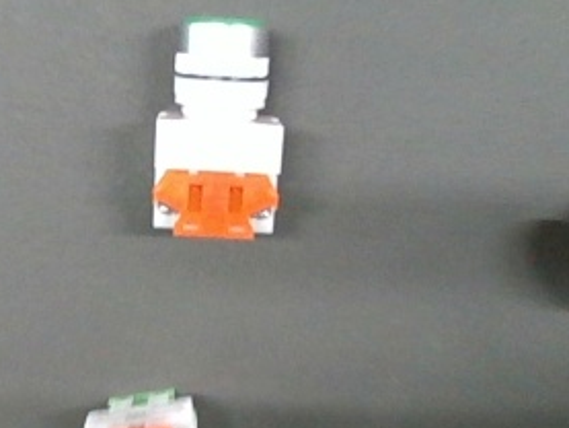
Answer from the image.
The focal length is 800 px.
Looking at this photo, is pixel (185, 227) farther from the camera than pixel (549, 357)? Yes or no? No
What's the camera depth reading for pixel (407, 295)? 275 millimetres
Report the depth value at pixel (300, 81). 255 millimetres
